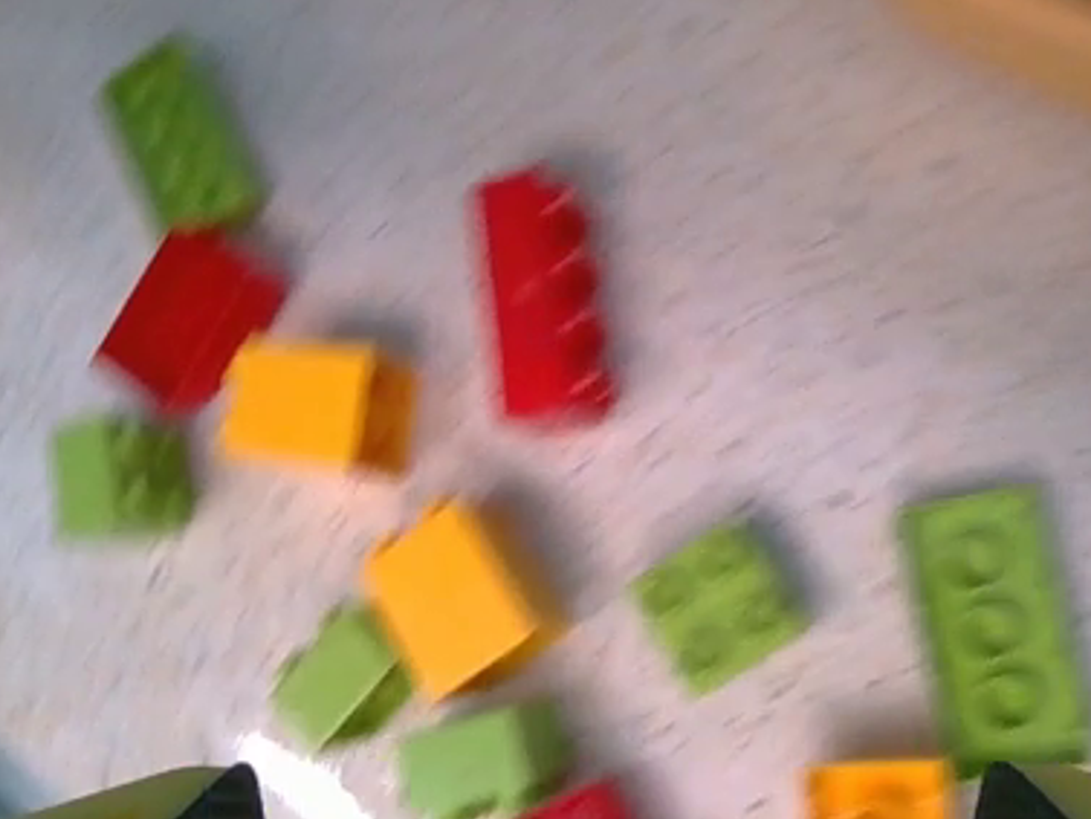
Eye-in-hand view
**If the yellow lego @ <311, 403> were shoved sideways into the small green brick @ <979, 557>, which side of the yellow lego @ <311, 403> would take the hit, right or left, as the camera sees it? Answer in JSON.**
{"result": "right"}

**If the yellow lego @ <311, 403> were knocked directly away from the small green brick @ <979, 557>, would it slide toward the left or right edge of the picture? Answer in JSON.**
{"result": "left"}

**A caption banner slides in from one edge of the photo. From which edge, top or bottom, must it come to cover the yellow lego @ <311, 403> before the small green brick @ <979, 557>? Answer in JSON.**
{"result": "top"}

